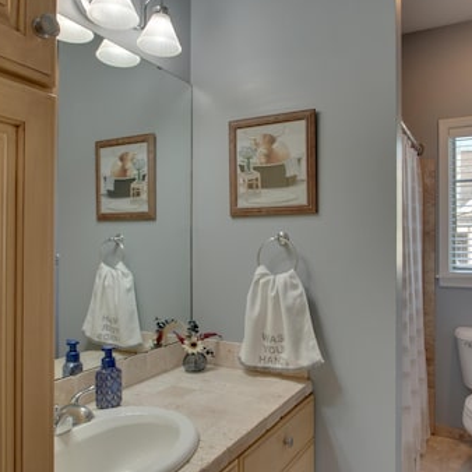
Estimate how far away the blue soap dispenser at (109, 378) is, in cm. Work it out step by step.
Edges: (108, 347), (108, 409)
Actual size ≈ 19.7 cm
Size in the image = 409 − 347 = 62 px
Focal length ≈ 430 px
Distance = focal length × actual size ÷ size in the image = 430 × 19.7 ÷ 62 = 136.6 cm
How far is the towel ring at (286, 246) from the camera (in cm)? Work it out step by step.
Edges: (255, 258), (297, 258)
Actual size ≈ 17.0 cm
Size in the image = 297 − 255 = 42 px
Distance = focal length × actual size ÷ size in the image = 430 × 17.0 ÷ 42 = 174.0 cm
